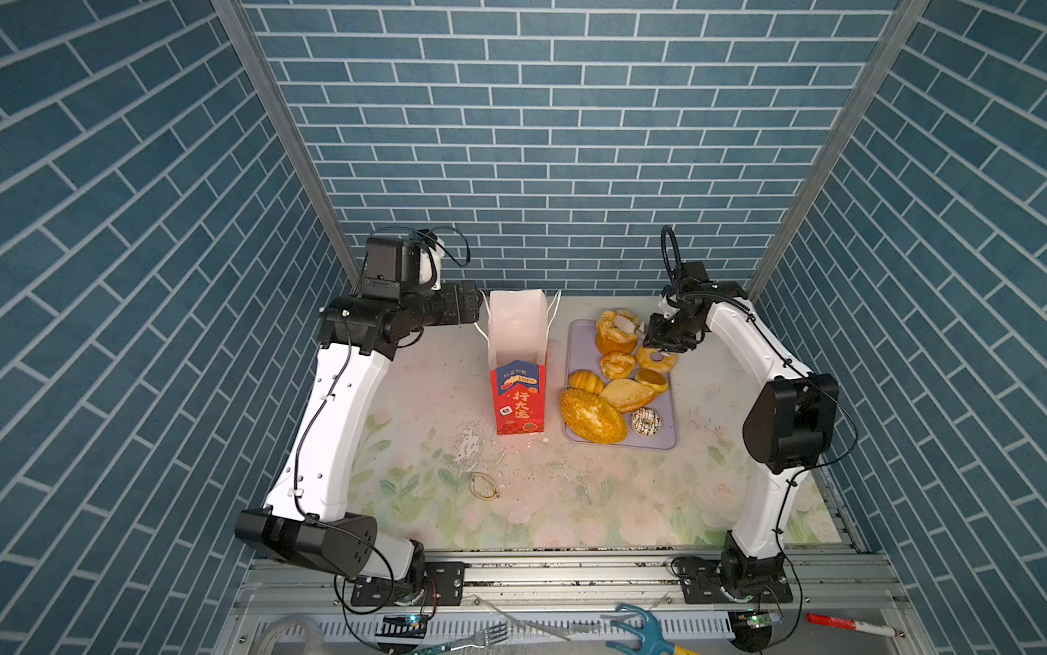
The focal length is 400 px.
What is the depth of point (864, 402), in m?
0.831
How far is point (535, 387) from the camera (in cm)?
82.1
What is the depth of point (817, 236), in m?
0.987
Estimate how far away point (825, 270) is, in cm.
95.5
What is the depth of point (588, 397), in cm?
93.4
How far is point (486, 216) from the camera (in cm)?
106.8
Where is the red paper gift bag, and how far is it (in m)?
(518, 316), 0.930 m
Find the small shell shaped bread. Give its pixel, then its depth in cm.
(614, 364), 103.4 cm
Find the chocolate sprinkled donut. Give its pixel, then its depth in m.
(644, 421), 0.950 m
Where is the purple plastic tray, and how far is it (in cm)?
(583, 352), 111.2 cm
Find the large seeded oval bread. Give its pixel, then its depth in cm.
(586, 414), 90.7 cm
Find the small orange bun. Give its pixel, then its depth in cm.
(651, 378), 98.7 cm
